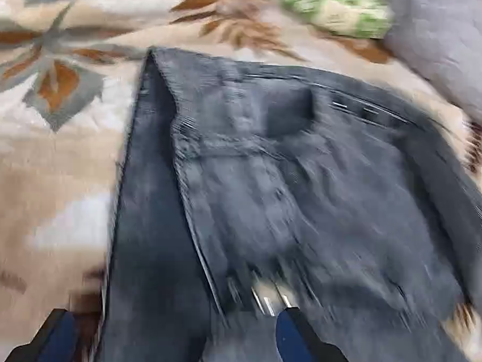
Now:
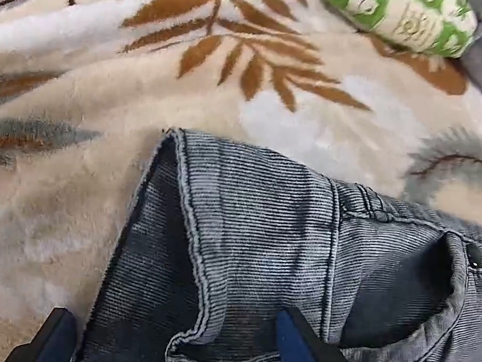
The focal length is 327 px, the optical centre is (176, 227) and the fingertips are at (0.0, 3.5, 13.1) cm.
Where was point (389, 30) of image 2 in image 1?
[322, 21]
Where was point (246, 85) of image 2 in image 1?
[234, 44]
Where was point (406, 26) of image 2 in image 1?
[334, 18]
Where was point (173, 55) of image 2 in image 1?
[196, 27]
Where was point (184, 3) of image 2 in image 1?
[200, 3]
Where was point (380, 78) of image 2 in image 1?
[317, 48]
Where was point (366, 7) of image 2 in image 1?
[306, 7]
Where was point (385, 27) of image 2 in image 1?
[320, 19]
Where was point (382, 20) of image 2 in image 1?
[318, 15]
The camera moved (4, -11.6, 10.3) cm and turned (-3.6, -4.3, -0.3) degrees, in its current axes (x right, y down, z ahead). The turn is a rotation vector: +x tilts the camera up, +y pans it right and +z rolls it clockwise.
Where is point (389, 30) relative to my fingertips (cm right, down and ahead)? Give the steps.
In image 1: (322, 21)
Lens distortion: too large to triangulate
Depth by eye: about 16.7 cm
Right of the camera: about 15.4 cm
Down from the camera: about -14.2 cm
Offset = (right, down, depth) - fingertips = (15.4, -14.2, 16.7) - (0.0, 3.5, 13.1) = (15.4, -17.7, 3.6) cm
Between the fingers? no
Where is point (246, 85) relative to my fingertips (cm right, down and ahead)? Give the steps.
In image 1: (234, 44)
Lens distortion: too large to triangulate
Depth by eye: about 14.6 cm
Right of the camera: about 3.4 cm
Down from the camera: about -6.9 cm
Offset = (right, down, depth) - fingertips = (3.4, -6.9, 14.6) - (0.0, 3.5, 13.1) = (3.4, -10.4, 1.5) cm
Between the fingers? no
